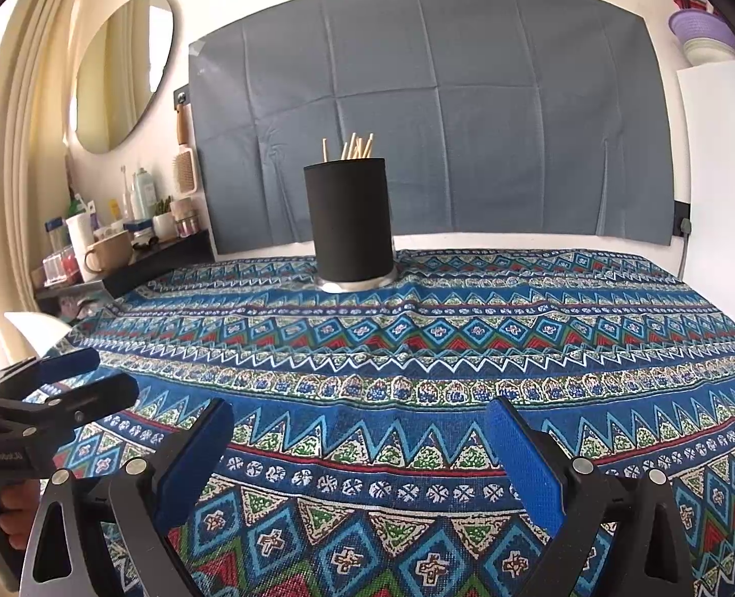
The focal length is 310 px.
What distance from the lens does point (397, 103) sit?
53.1 centimetres

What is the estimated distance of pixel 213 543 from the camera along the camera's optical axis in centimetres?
10.4

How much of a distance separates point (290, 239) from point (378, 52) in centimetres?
46.8

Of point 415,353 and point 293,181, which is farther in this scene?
point 293,181

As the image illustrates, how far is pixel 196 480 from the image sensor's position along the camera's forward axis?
6.9 cm

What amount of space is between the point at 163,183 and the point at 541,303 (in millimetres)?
907

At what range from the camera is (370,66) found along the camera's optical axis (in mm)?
507

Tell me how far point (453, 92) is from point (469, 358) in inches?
21.02

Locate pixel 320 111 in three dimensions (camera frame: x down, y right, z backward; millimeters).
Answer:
(-392, -93, -563)

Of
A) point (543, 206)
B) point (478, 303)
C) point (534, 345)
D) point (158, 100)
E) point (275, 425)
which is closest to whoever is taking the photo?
point (275, 425)

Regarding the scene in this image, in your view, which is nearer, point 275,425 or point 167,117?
point 275,425

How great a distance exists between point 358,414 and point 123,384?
14.4 centimetres

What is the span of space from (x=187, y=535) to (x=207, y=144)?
79.5 cm

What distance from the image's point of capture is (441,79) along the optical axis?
493mm

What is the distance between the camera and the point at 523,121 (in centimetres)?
49.2

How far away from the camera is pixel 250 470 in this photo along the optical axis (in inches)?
5.98

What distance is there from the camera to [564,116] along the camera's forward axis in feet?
1.521

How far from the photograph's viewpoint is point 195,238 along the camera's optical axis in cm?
69.0

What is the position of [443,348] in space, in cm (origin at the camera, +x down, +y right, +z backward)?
(4.2, 6.4, -25.5)

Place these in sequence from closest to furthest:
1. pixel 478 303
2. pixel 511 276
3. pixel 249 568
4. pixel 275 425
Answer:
pixel 249 568, pixel 275 425, pixel 478 303, pixel 511 276

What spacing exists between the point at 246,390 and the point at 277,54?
0.697m

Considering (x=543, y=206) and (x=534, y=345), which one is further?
(x=543, y=206)

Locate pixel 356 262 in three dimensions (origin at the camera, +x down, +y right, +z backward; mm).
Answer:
(-46, -13, -389)
